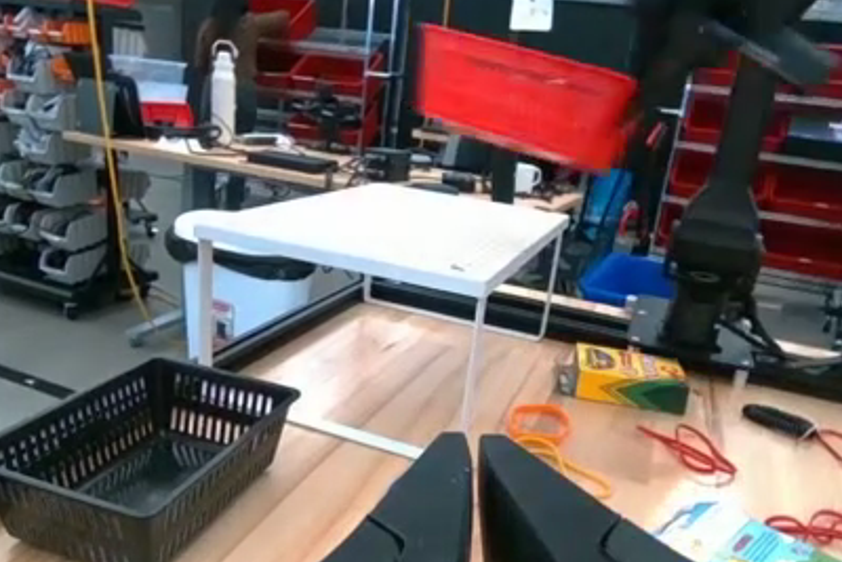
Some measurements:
what length is the red basket at (531, 102)
Looks like 14.9 centimeters.
is the red basket at (531, 102) over 10 centimeters wide
(yes/no)
No.
Let me know the depth of the red basket at (531, 102).
Approximately 46.6 centimeters.
